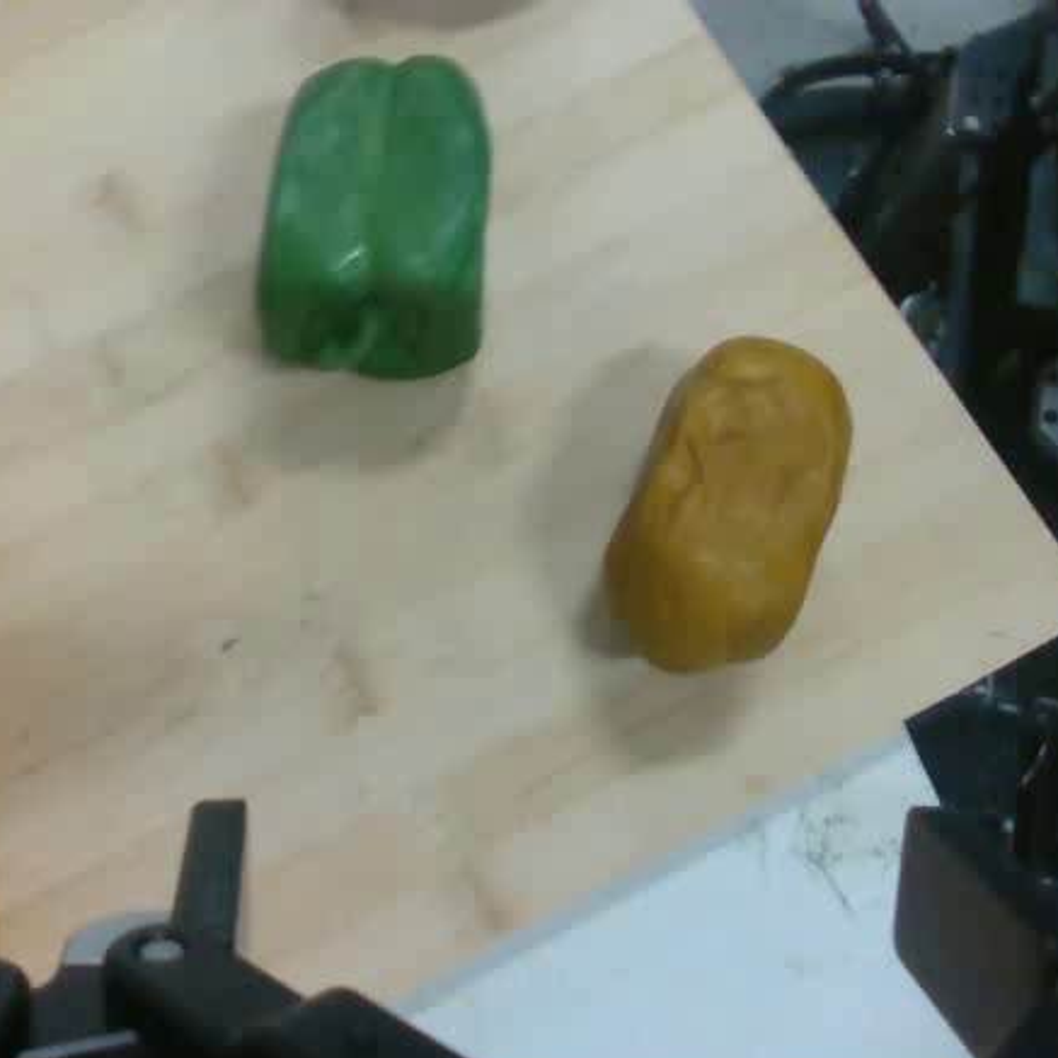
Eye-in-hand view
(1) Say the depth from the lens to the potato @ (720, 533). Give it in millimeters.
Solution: Looks like 366 millimeters.
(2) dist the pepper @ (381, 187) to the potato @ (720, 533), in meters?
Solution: About 0.126 meters, straight-line.
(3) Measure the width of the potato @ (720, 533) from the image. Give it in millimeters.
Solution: I'd put it at 46 millimeters.
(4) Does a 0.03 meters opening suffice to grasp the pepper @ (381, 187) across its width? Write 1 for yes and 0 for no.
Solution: 0
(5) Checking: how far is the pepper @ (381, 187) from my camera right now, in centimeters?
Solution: Roughly 38.6 centimeters.
